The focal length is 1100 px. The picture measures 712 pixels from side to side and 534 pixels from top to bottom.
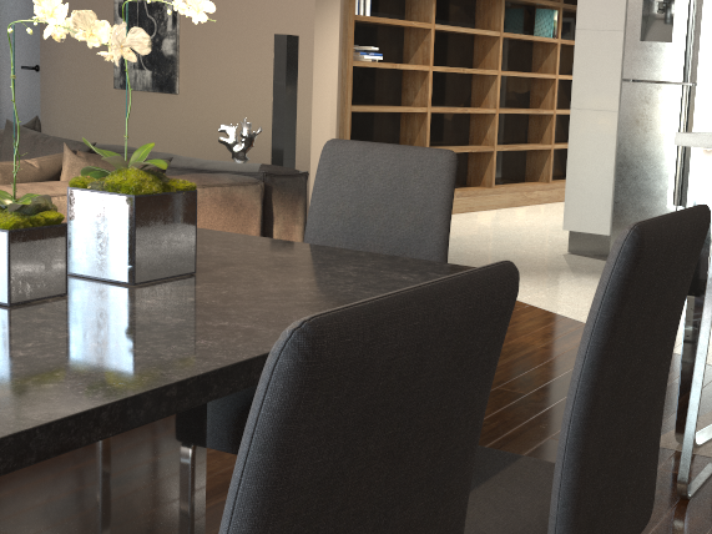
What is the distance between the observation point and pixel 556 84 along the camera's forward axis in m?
9.81

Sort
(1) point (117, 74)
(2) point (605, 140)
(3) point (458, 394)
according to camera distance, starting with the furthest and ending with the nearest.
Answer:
(1) point (117, 74)
(2) point (605, 140)
(3) point (458, 394)

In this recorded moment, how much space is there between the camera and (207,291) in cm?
187

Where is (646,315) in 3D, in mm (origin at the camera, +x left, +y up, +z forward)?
(-397, -67, 1470)

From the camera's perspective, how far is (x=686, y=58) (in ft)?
21.7

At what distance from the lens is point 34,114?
9.93 m

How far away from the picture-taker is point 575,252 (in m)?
7.19

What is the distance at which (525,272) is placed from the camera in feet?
21.0

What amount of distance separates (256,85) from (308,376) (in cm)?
735

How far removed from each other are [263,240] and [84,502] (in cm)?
72

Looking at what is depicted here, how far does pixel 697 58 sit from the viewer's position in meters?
6.52

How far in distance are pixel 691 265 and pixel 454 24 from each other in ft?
25.2

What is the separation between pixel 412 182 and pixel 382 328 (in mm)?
1721

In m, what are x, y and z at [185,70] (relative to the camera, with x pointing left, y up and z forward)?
(1.25, 1.47, 8.47)

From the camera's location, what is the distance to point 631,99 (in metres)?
6.81

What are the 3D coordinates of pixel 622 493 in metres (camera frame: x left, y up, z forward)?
(-0.39, -0.33, 1.57)

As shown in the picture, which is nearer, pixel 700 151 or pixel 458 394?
pixel 458 394

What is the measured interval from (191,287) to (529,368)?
2626 millimetres

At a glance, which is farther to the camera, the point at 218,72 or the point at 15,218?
the point at 218,72

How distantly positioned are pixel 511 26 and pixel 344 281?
807cm

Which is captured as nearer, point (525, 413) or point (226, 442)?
point (226, 442)

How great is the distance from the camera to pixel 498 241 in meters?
7.57

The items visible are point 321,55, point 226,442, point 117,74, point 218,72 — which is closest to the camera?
point 226,442
